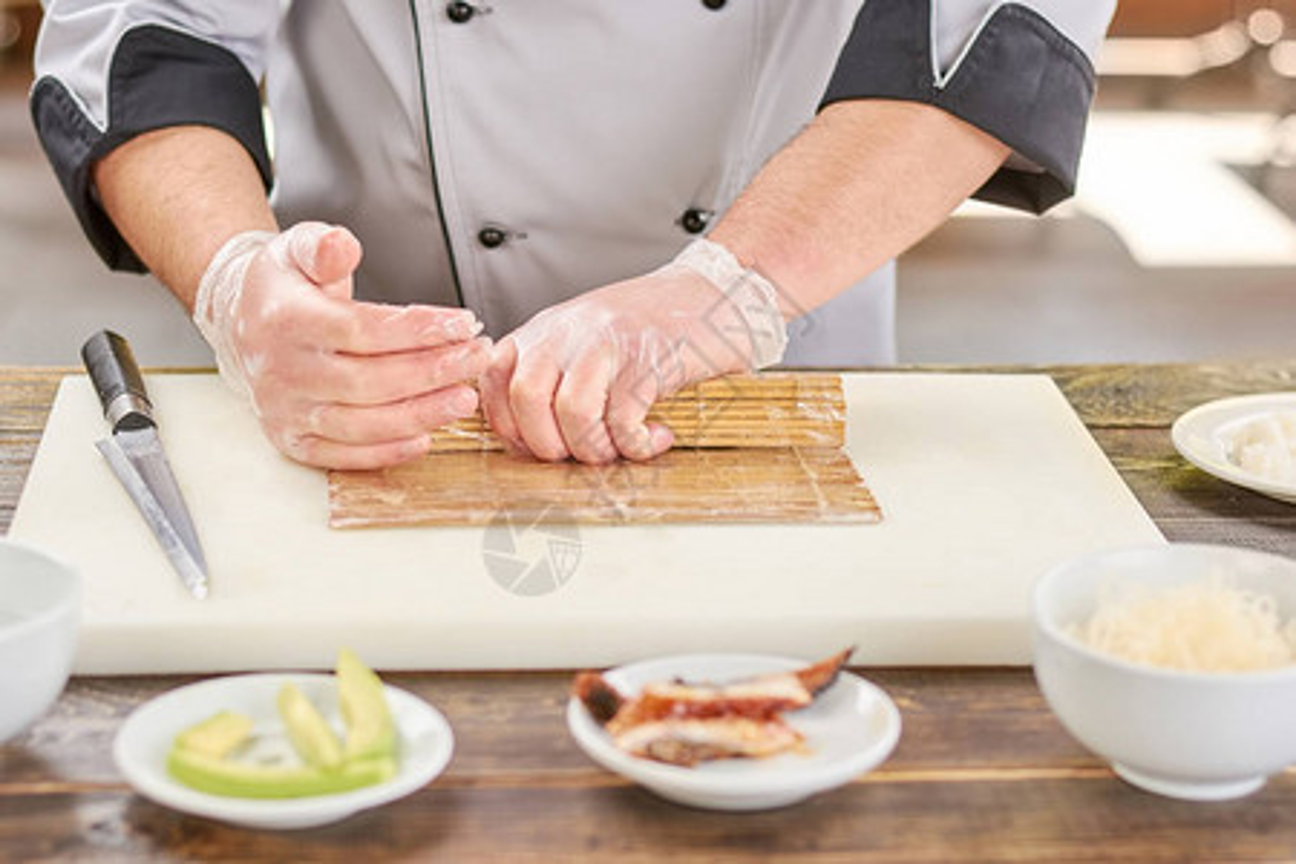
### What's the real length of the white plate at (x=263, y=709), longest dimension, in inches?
5.3 inches

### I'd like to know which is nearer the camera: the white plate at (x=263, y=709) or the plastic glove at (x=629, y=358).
The white plate

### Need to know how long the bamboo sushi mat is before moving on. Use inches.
10.3 inches

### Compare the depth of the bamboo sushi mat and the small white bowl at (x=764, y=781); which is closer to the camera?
The small white bowl

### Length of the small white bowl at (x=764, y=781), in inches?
5.1 inches

